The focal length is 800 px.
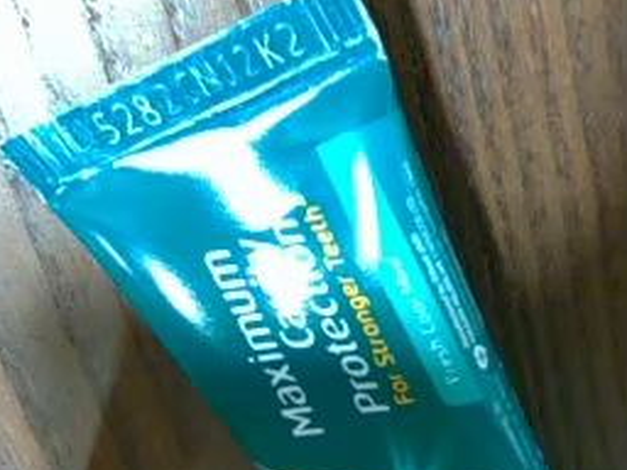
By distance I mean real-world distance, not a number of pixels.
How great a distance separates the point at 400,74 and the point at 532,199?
19 mm

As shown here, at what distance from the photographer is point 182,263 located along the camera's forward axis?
0.077 m

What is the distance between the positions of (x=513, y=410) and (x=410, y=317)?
0.62 inches

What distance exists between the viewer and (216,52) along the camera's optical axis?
0.234 feet

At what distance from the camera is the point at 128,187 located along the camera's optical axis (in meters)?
0.076

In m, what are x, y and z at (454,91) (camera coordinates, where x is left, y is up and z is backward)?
(-0.014, 0.014, -0.077)

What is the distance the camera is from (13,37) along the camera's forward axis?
0.253 feet

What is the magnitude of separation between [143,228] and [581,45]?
0.044 metres

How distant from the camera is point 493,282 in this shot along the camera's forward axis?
8.4cm

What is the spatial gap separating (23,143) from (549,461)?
0.218 feet

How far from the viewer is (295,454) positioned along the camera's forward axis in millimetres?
80

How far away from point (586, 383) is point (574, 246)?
1.8cm

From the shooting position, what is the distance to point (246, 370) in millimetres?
78

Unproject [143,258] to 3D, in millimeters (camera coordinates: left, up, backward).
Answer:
(15, -2, -78)

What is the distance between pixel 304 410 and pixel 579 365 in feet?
0.106

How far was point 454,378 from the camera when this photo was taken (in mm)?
75

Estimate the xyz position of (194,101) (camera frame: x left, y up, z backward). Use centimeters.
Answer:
(1.0, 1.1, -7.3)

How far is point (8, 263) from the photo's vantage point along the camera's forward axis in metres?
0.086
